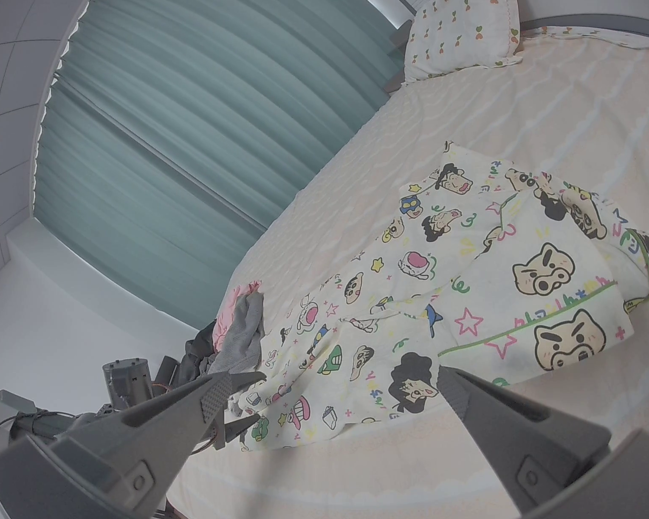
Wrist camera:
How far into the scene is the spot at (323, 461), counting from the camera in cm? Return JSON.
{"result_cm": 20.2}
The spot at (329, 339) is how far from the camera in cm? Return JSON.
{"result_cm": 33.0}
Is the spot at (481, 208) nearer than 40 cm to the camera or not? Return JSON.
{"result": true}
